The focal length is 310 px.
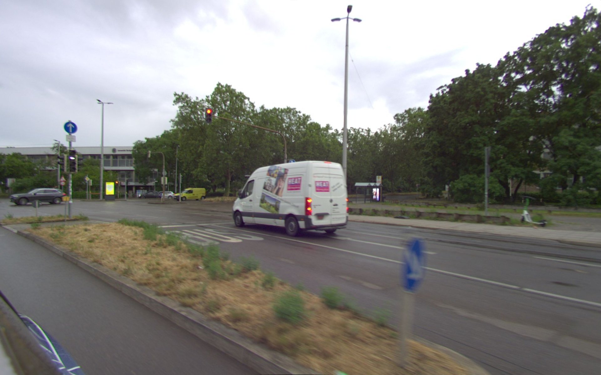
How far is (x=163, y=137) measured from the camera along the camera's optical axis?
65094 mm

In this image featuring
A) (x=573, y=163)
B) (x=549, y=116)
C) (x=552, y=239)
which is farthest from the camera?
(x=549, y=116)

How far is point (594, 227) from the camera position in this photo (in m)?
12.5

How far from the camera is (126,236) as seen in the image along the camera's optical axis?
978 centimetres

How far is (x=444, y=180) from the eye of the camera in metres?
35.6

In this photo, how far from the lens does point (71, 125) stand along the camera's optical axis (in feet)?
51.7

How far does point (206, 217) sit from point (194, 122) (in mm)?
24933

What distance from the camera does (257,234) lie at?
12169mm

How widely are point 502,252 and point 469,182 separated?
25.8 m

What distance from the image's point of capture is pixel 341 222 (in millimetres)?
10855

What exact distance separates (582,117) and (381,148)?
50.8m

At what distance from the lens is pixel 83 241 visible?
8.75 meters

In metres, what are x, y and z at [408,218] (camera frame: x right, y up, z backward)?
(5.89, -1.65, -16.29)

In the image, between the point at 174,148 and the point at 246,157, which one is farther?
the point at 174,148

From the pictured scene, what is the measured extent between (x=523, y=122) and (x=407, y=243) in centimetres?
2728

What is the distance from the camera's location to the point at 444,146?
3479cm

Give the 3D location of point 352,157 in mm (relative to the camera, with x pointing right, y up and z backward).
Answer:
(12747, 6275, -69754)

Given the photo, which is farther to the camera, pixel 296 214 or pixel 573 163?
pixel 573 163

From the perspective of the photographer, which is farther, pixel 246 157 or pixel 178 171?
pixel 178 171

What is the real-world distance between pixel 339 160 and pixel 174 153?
107 ft

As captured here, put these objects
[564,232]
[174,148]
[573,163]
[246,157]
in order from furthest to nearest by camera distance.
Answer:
1. [174,148]
2. [246,157]
3. [573,163]
4. [564,232]

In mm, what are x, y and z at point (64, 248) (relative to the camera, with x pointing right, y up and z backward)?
(-5676, -1482, -7667)

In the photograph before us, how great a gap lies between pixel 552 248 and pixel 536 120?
108 feet
